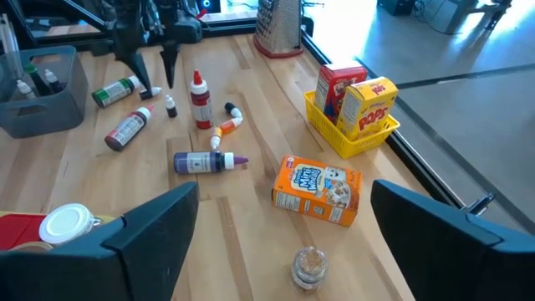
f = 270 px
**If the gripper's fingertips can go 810mm, is the red-bodied bottle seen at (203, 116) close enough to reach in a straight line? Format: JSON**
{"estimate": true}

**With fingertips that can travel 500mm in a straight line, would the gripper fail to reach the orange box seen at (316, 189)? Format: JSON**
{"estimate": false}

**Compared with the red-bodied bottle, is the small jar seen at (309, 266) farther from the camera or closer to it? Format: JSON**
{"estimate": "closer"}

**From the camera's view, to reach the small jar, which way must the red-bodied bottle travel horizontally? Format: JSON**
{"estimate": "right"}

**In the camera frame, which vertical direction should the end effector take to move toward the small jar: up or down? Format: JSON**
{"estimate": "down"}

